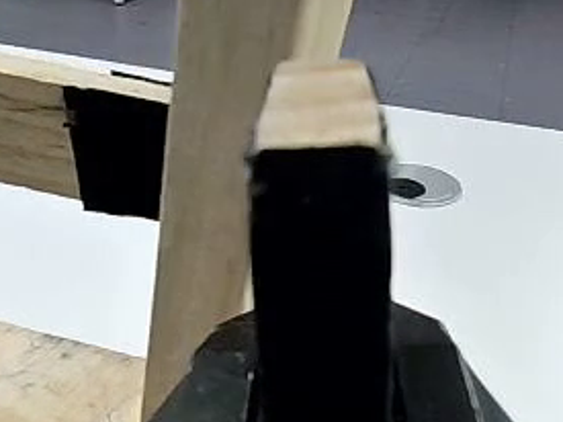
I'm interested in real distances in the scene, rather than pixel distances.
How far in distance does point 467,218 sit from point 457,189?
0.04 meters

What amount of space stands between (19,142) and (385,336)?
12.4 cm

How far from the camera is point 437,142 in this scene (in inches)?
19.74

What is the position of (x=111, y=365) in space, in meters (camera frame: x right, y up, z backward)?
(-0.073, -0.067, -0.269)

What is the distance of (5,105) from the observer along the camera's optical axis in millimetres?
155

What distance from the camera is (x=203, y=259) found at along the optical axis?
4.34 inches

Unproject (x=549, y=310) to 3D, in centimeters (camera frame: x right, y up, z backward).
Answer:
(14.5, -5.4, -32.2)

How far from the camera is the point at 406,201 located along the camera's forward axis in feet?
1.40

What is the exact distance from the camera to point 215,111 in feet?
0.33

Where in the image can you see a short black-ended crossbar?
(312, 109)

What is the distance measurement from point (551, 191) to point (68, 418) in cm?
34.6

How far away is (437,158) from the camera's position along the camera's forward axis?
480mm

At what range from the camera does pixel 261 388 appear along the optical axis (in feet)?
0.21

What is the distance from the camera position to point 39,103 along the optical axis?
0.497 ft
